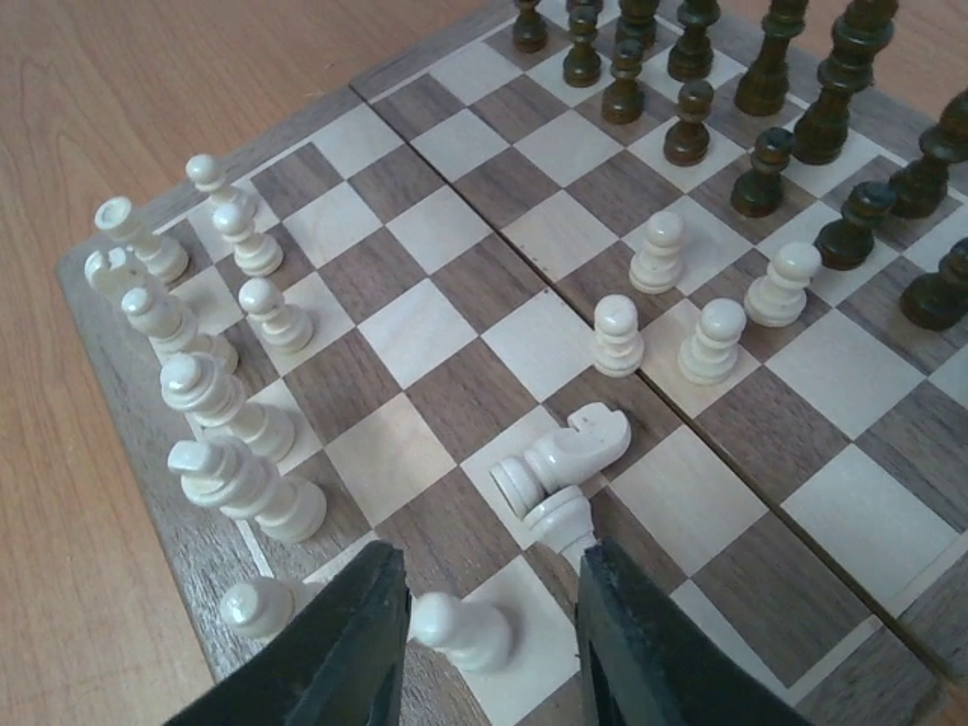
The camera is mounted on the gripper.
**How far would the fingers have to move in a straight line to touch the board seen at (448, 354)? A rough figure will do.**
About 10 centimeters

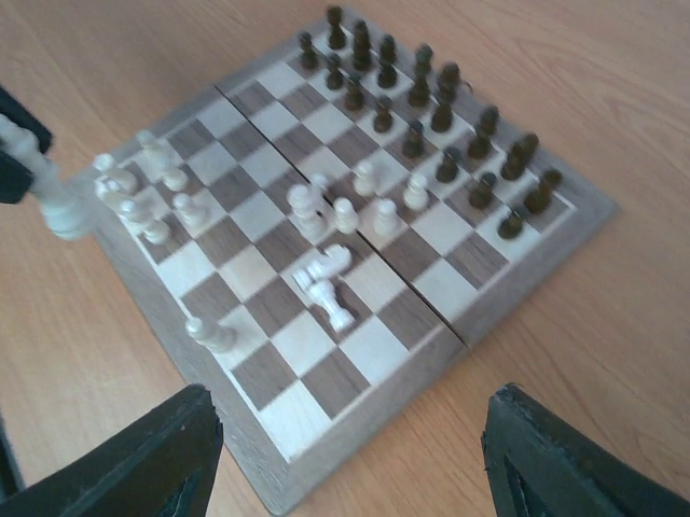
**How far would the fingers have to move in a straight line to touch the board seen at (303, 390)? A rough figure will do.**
About 16 centimeters

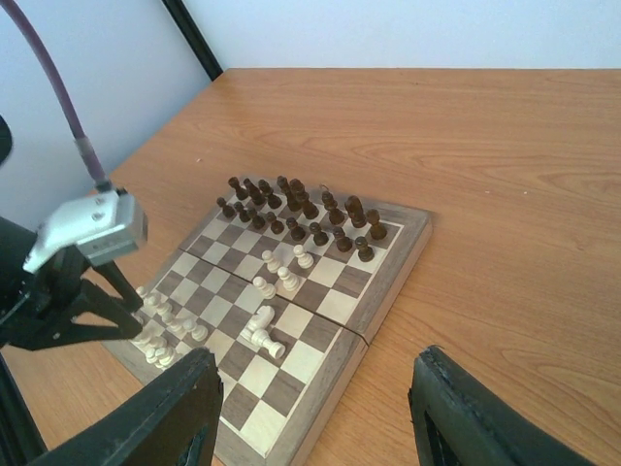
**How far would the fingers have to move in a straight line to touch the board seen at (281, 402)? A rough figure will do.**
About 25 centimeters

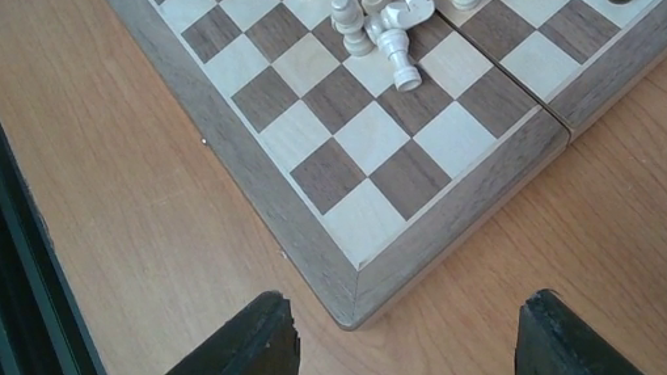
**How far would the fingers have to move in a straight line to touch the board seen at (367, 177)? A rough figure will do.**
About 17 centimeters

